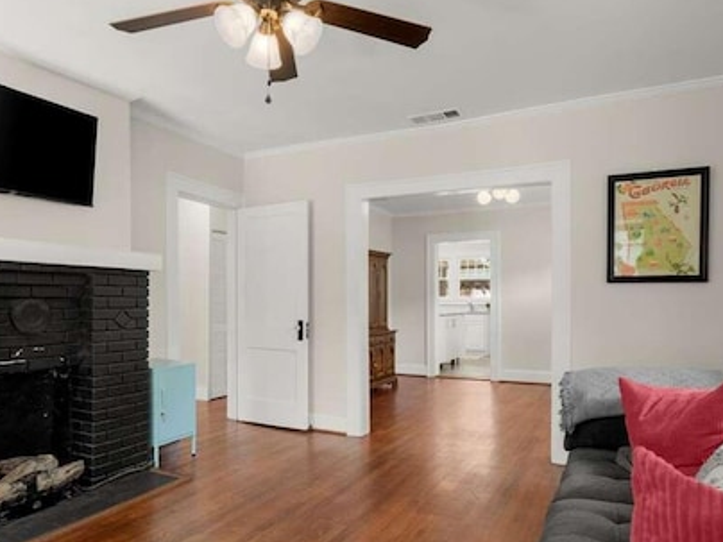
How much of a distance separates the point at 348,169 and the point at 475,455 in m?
2.66

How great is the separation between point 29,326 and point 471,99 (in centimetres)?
329

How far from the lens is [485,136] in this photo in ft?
14.0

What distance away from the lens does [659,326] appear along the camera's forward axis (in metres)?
3.65

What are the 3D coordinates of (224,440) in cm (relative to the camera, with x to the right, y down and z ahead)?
(-118, 147, 444)

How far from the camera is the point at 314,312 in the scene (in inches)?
194

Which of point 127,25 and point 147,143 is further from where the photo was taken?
point 147,143

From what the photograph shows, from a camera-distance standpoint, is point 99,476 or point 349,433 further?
point 349,433

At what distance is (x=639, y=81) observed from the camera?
3.61 m

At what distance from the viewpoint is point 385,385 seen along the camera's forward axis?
705 centimetres

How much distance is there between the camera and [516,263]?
7.89 metres

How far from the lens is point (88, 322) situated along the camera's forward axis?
3.33 metres

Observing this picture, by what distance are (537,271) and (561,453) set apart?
4.31 meters

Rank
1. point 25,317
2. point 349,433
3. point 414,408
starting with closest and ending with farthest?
1. point 25,317
2. point 349,433
3. point 414,408

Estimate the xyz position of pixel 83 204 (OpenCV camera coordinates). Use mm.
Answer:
(-1839, -430, 3465)

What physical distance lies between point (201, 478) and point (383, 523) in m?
1.38

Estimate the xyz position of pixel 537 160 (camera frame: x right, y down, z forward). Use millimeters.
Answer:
(1319, -824, 4067)

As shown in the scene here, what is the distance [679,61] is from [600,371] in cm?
197

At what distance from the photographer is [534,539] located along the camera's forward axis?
2.64 meters

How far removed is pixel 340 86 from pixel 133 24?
166 cm

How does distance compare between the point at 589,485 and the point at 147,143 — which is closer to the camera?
the point at 589,485

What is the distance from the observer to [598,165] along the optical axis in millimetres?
3863

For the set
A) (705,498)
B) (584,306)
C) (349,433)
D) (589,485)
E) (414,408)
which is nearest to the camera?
(705,498)
